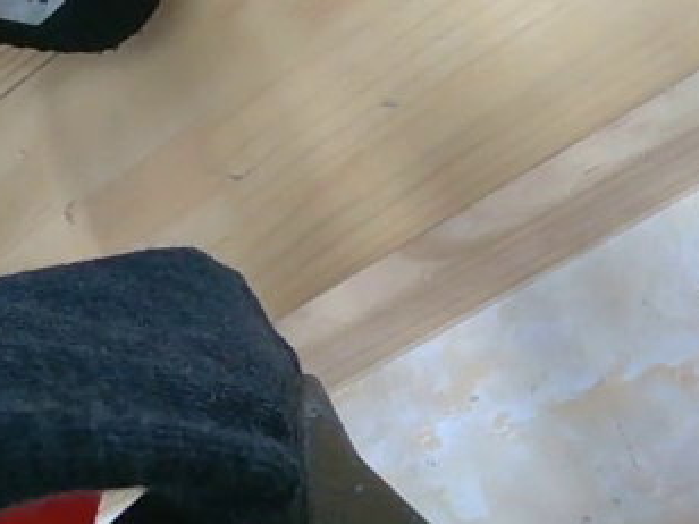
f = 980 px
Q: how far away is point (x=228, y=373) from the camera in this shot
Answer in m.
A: Around 0.120 m.
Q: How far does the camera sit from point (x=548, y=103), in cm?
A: About 37.4 cm.
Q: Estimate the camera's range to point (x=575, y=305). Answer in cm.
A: Point (x=575, y=305) sits about 35.6 cm away.
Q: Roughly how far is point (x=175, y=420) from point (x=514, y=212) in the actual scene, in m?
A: Just about 0.230 m.
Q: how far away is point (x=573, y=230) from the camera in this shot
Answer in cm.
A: About 33.9 cm from the camera.
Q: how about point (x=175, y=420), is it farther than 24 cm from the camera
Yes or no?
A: No.
